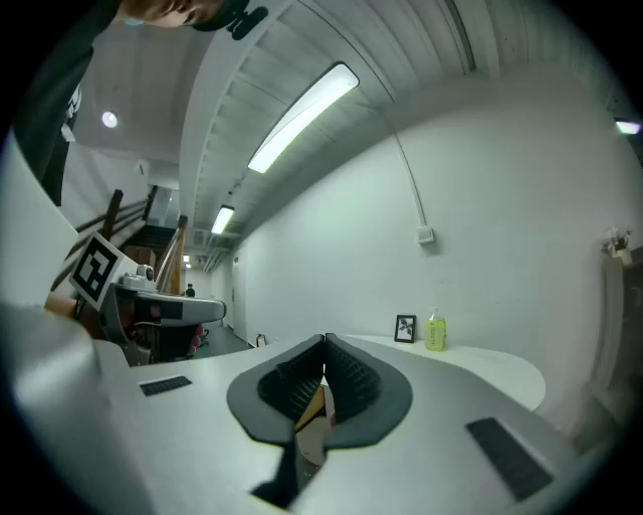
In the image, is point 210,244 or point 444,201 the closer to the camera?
point 444,201

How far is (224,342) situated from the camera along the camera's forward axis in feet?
8.785

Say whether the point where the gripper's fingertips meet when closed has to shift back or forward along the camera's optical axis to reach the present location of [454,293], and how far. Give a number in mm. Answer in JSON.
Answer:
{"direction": "forward", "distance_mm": 539}

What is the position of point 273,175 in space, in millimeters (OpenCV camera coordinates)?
(-737, -1208, 1917)

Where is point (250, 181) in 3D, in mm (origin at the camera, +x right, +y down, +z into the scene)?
(-1117, -1180, 1968)

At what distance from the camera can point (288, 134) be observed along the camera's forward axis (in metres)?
0.973

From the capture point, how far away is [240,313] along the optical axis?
9.723 feet

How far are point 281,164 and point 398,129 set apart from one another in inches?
56.20

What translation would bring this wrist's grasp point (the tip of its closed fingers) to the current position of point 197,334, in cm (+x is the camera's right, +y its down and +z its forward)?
(-16.5, 4.5, 4.9)

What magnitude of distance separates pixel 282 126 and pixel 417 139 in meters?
0.989

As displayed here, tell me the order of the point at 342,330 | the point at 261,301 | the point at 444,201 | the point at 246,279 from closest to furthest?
the point at 444,201
the point at 342,330
the point at 261,301
the point at 246,279

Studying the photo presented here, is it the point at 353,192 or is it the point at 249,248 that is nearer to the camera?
the point at 353,192

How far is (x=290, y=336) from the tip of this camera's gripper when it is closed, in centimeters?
174.9

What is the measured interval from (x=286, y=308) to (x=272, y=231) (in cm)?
112.1

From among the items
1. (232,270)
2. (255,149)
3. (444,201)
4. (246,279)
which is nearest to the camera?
(444,201)

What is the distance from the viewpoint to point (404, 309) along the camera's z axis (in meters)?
0.831

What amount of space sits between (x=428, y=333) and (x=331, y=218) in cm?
111.8

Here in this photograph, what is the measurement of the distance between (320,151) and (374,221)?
1.198 m

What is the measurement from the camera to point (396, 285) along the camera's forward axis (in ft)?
2.897

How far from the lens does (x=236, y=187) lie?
2.003m

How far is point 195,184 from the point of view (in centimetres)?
154.6

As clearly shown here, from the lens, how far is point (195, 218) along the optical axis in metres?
2.686

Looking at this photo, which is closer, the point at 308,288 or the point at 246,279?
the point at 308,288

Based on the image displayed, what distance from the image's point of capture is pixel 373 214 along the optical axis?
1036mm

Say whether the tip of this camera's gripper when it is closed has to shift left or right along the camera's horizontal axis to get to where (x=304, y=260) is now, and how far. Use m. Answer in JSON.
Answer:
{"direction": "left", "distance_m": 0.208}

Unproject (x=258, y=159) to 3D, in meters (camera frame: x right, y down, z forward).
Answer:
(-0.623, -0.941, 1.185)

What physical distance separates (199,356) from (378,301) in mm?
2941
